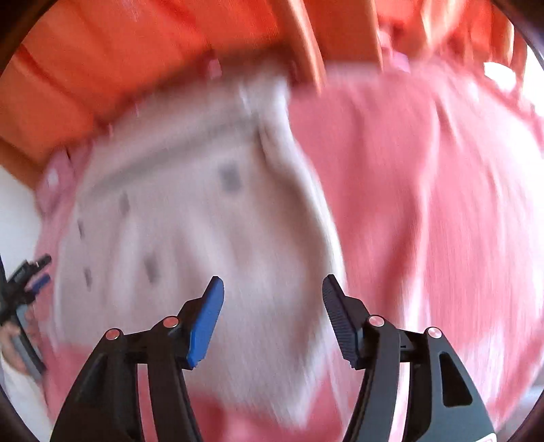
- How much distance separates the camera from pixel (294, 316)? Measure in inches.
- Roughly 5.6 inches from the viewpoint.
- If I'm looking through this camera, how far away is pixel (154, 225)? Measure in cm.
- 21.3 centimeters or so.
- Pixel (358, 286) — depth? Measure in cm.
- Depth: 14.4 centimeters.
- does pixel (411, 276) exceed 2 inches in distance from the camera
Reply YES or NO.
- YES
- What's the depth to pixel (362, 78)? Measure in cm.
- I'd say 25.9 centimeters.
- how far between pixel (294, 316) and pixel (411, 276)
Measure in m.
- About 0.097 meters.
